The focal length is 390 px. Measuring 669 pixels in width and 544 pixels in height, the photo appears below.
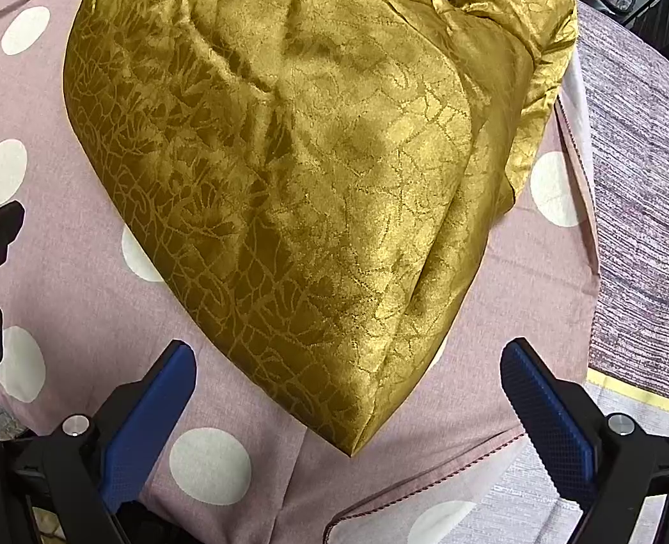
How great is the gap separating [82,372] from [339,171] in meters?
0.217

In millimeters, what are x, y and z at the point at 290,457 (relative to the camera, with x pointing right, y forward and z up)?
(-29, 235, -121)

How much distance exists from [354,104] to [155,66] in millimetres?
110

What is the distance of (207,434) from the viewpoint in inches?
9.08

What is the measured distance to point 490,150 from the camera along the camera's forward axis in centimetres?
17.0

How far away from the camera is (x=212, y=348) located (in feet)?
0.780

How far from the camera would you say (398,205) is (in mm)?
146

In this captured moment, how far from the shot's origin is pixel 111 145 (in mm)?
185

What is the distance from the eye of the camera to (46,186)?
234 mm

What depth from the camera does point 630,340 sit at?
0.876 feet

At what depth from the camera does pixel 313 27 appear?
143 millimetres

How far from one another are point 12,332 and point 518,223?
1.266ft

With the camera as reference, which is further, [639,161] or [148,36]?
[639,161]

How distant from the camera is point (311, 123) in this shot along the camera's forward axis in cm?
14.7

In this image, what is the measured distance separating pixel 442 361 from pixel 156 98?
9.09 inches

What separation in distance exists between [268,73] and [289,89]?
1.3 cm

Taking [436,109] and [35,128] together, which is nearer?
[436,109]

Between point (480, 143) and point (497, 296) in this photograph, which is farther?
point (497, 296)

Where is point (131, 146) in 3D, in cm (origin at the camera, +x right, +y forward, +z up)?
(-10.7, 17.8, 6.4)

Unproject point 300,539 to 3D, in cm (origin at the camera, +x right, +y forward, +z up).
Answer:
(-2.4, 22.8, -18.8)

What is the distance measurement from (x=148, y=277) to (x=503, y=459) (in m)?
0.273
